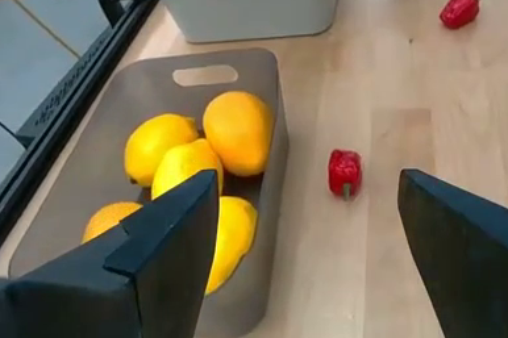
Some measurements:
the red pepper at (344,162) measured length (millimetres)	35
the red pepper at (344,162) real width (millimetres)	23
